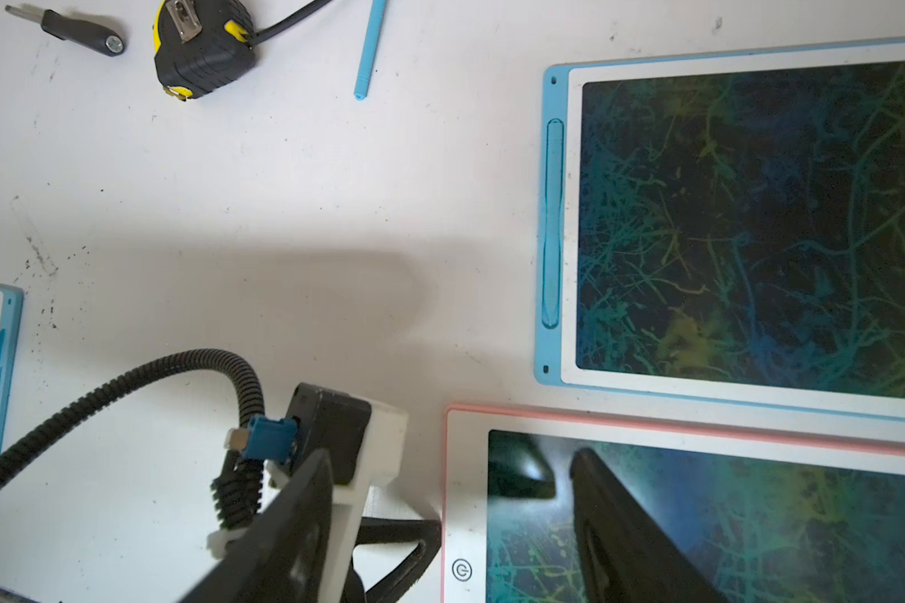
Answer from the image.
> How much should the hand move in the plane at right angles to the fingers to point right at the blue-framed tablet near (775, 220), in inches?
right by 7.3 inches / up by 0.5 inches
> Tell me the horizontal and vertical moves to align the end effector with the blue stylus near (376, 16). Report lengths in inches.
left by 1.9 inches / up by 4.5 inches
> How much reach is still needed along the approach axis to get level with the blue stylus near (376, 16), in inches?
10.1 inches
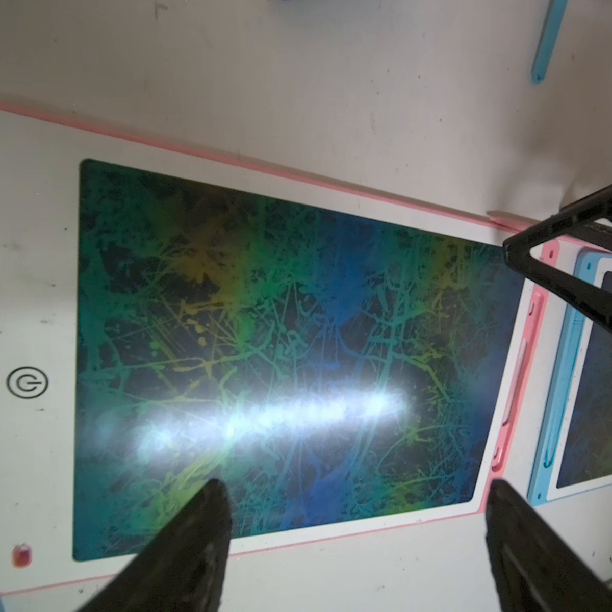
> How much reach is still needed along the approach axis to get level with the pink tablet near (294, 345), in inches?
3.3 inches
